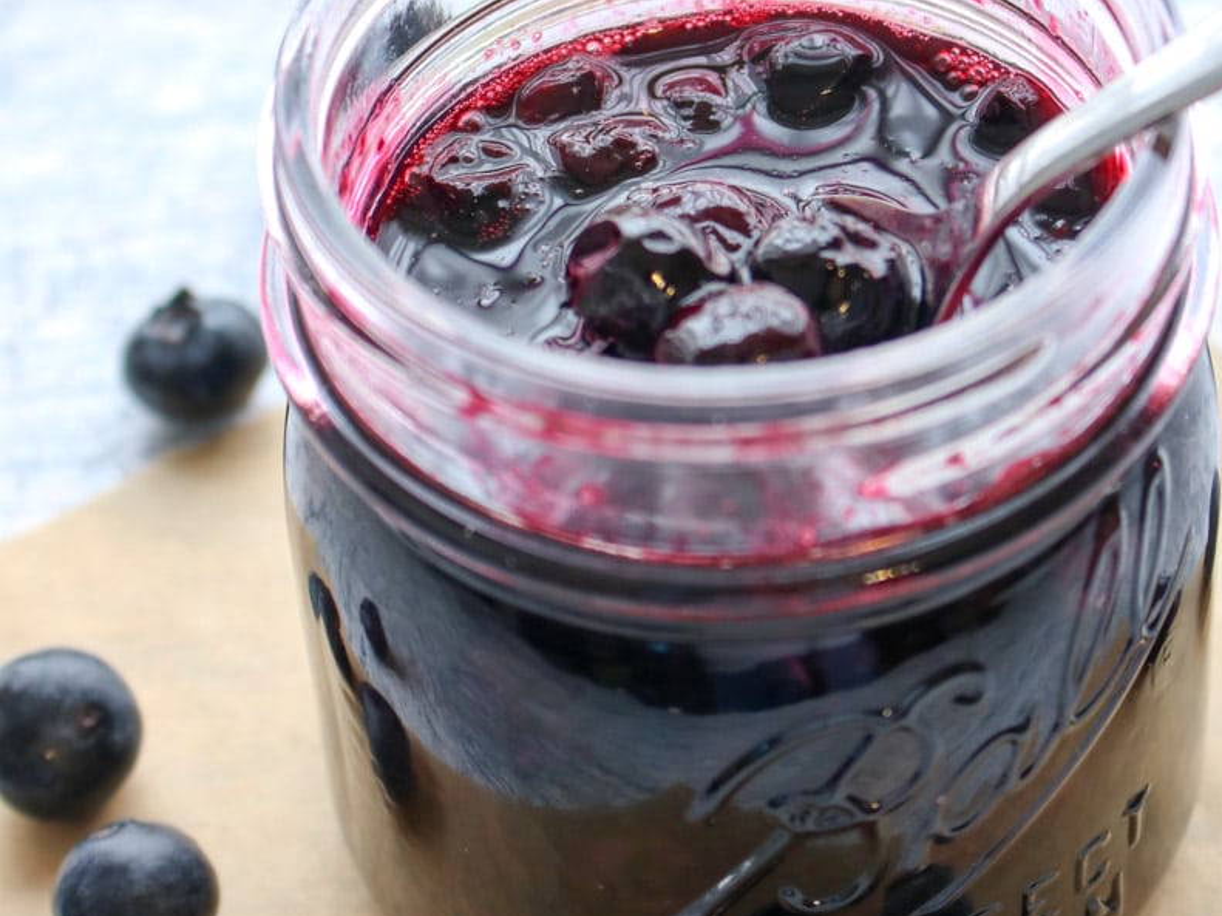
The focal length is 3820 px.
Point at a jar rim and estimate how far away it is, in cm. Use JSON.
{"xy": [697, 399], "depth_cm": 31.3}
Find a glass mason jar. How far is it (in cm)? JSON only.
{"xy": [745, 555], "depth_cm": 32.3}
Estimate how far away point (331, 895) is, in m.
0.394
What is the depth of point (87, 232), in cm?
47.2
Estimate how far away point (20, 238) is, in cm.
47.0
